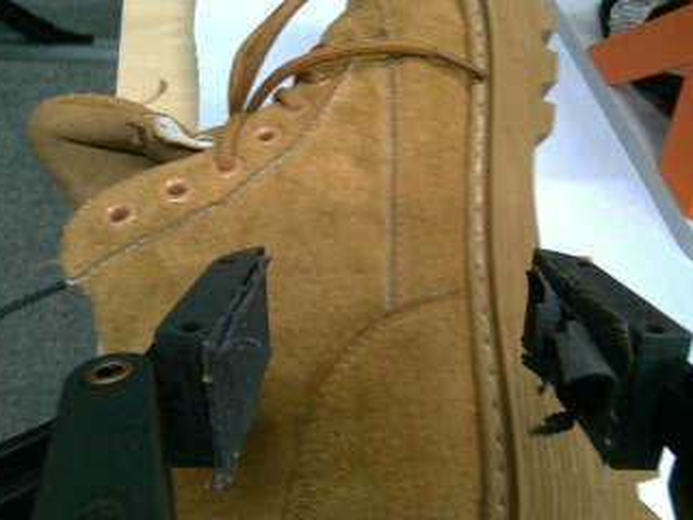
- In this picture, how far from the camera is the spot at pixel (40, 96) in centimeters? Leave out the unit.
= 103.6
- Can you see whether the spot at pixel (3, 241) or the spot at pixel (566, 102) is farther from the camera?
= spot at pixel (3, 241)
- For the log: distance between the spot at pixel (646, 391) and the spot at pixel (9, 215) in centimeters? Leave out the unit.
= 107.6
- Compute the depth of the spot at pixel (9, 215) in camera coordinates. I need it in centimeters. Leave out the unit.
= 89.7
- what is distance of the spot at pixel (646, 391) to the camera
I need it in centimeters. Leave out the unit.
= 6.8
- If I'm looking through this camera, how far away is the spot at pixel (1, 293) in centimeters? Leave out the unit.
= 82.6
